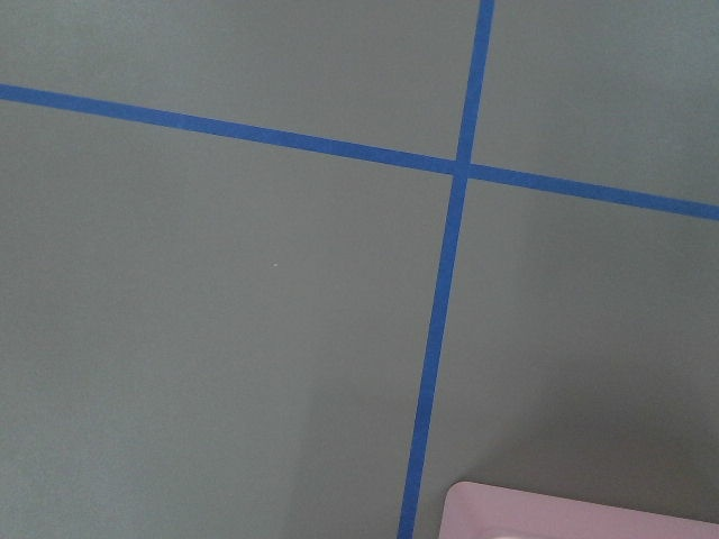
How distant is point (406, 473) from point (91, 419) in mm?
209

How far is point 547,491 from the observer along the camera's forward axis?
35.0 cm

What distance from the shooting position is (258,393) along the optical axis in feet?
1.130

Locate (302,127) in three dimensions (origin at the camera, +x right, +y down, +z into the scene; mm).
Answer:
(-38, -97, 349)

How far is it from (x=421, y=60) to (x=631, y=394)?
267mm

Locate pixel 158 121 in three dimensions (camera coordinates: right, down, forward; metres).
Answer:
(-0.133, -0.100, 0.346)

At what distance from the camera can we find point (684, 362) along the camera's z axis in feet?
1.160

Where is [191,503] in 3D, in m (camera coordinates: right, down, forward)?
(-0.110, 0.151, 0.341)

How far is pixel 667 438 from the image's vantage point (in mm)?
352

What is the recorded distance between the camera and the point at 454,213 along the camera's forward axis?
351mm

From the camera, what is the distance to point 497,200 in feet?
1.157

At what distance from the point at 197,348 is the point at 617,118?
12.71 inches

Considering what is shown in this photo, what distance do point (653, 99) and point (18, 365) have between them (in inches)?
18.14

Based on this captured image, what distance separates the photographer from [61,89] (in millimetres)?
345

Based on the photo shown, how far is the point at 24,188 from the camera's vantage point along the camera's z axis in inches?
13.48

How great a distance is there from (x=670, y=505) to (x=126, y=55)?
47.4 centimetres

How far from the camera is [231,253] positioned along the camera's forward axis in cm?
34.6

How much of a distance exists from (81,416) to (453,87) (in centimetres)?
32.9
